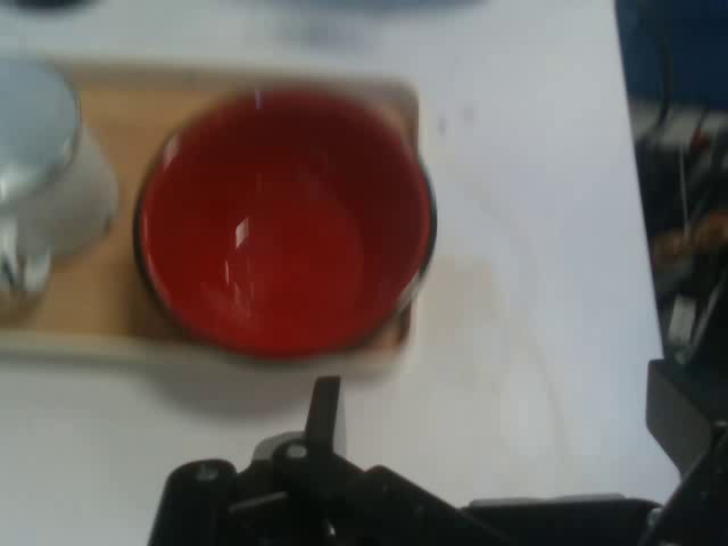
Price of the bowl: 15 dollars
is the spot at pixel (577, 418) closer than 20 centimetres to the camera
no
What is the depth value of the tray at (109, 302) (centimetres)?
The depth is 39 centimetres.
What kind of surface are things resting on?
They are on a white tabletop.
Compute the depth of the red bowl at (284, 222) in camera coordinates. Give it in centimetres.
Somewhere near 39 centimetres.
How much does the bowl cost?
The bowl costs 15 dollars.
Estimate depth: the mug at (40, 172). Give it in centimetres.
I'd say 32 centimetres.
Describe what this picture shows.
A shiny red bowl with a dark outside and a silvery-white cup-like object sit on a light wooden tray, with black gripper parts in the foreground.
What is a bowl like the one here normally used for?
It is normally used for holding or serving food.
